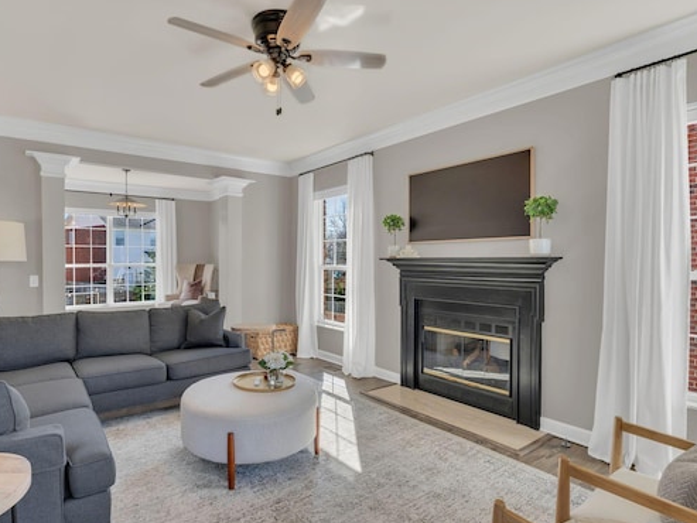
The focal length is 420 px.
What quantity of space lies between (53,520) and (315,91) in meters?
3.22

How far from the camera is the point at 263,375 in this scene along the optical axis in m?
3.06

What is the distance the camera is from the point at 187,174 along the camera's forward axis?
5.11 metres

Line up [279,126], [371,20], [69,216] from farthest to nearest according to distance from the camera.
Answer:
[69,216], [279,126], [371,20]

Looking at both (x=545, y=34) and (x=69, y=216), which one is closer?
(x=545, y=34)

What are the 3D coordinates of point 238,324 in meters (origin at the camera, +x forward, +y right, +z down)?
(5.52, -1.50, 0.85)

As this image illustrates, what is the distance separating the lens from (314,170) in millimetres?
5613

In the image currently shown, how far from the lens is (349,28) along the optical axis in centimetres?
257

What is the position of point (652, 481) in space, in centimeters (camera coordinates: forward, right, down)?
(183, 124, 90)

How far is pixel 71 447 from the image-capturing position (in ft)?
6.11

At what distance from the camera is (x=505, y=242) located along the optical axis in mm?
3672

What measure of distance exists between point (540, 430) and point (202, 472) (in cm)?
256

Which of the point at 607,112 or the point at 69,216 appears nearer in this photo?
the point at 607,112

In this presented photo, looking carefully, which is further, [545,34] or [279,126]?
[279,126]

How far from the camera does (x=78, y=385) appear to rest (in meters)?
2.80

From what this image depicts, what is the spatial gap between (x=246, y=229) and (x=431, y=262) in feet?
9.12

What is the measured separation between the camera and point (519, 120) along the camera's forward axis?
141 inches

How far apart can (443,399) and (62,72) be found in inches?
166

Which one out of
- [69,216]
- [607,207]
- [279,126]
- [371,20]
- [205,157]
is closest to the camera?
[371,20]

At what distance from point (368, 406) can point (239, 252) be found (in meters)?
2.76

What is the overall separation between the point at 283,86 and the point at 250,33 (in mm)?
798

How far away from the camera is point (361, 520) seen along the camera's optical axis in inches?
85.6

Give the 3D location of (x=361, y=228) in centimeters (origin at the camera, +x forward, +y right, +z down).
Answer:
(484, 13, -38)
